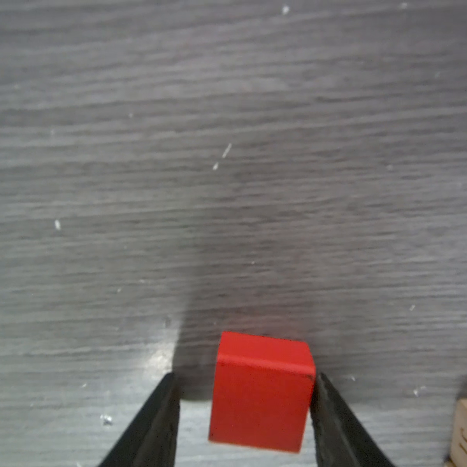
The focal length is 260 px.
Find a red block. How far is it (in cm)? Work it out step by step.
Pixel: (265, 372)
Edge pixels: (214, 385), (310, 398)
Apparent size = √((310 − 214)² + (398 − 385)²) = 97 px
True size ≈ 3.0 cm
Distance from the camera = focal length × true size ÷ apparent size = 260 × 3.0 ÷ 97 = 8.0 cm
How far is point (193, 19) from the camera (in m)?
0.074
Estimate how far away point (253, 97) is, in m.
0.078
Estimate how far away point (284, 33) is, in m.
0.075
